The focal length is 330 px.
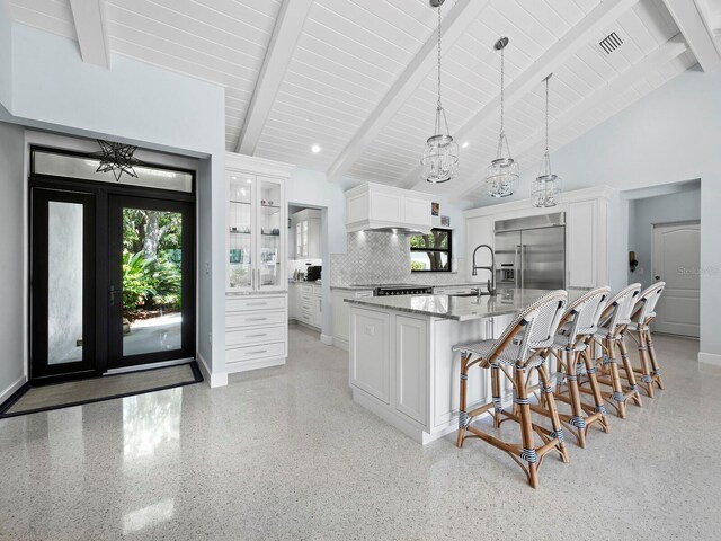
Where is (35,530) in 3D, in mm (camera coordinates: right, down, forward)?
(-1470, 1174, 1486)

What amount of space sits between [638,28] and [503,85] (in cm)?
163

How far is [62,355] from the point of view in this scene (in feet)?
11.3

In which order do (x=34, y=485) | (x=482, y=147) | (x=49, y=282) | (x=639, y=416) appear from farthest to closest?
(x=482, y=147) → (x=49, y=282) → (x=639, y=416) → (x=34, y=485)

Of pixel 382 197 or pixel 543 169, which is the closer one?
pixel 382 197

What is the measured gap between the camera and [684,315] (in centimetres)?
562

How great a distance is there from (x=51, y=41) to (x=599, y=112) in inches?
260

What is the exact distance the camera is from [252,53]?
3006 mm

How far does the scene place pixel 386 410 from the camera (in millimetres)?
2518

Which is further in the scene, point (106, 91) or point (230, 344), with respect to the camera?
point (230, 344)

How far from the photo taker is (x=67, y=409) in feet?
8.93

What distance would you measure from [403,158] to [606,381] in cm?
380

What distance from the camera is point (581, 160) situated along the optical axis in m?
5.51

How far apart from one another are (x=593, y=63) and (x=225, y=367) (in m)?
5.70

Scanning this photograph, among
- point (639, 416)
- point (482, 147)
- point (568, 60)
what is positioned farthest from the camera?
point (482, 147)

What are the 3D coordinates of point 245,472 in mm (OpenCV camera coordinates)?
(-669, 1172, 1905)

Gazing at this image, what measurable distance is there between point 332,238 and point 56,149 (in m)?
3.29

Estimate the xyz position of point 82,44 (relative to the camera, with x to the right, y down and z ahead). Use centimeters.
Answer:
(-215, -175, 255)

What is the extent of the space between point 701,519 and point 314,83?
169 inches

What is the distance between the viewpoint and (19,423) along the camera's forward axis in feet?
8.11

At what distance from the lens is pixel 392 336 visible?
7.95 ft

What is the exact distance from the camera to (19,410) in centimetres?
267

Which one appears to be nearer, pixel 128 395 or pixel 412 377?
pixel 412 377
